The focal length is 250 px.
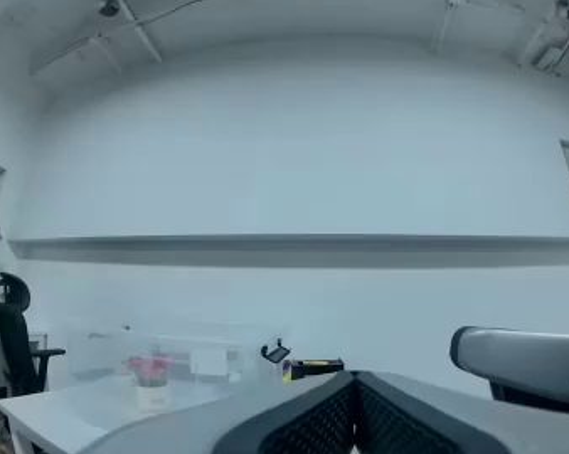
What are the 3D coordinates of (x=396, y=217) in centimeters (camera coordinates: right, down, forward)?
(57.8, -5.6, 123.9)

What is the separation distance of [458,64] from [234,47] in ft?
5.854

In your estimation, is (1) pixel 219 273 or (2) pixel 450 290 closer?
(2) pixel 450 290

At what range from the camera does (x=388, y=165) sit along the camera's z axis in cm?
134.0

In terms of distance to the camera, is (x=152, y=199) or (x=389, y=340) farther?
(x=152, y=199)

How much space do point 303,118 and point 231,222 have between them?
2.541 ft

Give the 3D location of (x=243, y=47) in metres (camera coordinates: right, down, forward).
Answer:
(-0.405, -1.453, 1.931)

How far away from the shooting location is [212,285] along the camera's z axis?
1528 millimetres

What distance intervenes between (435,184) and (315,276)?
859mm

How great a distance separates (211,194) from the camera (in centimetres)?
154.5

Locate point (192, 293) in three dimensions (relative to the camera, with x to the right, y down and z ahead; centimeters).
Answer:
(-56.5, 39.1, 154.6)

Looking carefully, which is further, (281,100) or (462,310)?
(281,100)

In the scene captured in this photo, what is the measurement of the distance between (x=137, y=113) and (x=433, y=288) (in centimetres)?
250.0

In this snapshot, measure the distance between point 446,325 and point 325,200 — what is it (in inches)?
38.21

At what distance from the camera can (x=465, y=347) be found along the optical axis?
0.100 m

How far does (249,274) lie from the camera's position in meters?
1.487

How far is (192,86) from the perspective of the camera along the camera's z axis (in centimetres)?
190.3

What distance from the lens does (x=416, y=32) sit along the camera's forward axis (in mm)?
1563

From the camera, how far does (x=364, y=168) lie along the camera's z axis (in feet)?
4.479

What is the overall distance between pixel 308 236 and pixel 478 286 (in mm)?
1022

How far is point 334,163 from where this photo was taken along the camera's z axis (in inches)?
55.77
